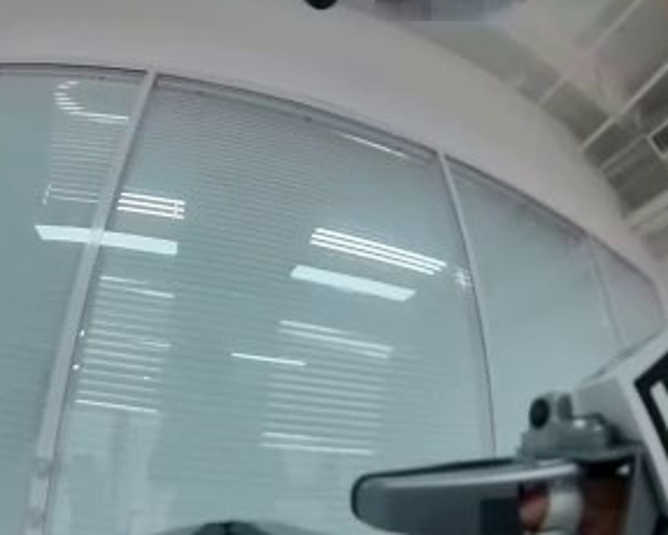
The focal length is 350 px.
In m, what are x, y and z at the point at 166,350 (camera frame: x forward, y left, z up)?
(0.675, 0.351, -0.170)

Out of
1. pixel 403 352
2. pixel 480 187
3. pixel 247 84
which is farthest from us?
pixel 480 187

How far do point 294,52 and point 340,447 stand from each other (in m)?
1.62

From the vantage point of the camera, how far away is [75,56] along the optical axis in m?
1.03

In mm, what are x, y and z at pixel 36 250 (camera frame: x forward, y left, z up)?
(633, 672, 79)

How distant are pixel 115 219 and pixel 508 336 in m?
1.32

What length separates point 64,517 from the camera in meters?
0.40

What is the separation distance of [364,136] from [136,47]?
0.95 meters

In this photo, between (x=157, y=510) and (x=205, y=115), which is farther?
(x=205, y=115)

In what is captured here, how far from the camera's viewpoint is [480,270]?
1372 millimetres

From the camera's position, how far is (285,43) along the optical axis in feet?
5.25

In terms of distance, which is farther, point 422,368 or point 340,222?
point 340,222

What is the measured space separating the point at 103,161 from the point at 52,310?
477 mm

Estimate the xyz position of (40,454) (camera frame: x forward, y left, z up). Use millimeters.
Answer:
(431, 530, -336)

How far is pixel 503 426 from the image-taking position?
3.539 ft

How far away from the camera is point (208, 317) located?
763 mm

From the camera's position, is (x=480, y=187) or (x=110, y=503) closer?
(x=110, y=503)

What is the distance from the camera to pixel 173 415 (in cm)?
61.2

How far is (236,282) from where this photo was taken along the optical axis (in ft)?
2.78

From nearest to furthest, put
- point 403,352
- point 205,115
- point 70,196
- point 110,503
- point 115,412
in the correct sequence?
1. point 110,503
2. point 115,412
3. point 70,196
4. point 403,352
5. point 205,115

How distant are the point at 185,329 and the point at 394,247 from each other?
0.72 meters

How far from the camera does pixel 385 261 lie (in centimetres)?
113.7

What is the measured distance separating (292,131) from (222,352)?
86.6cm
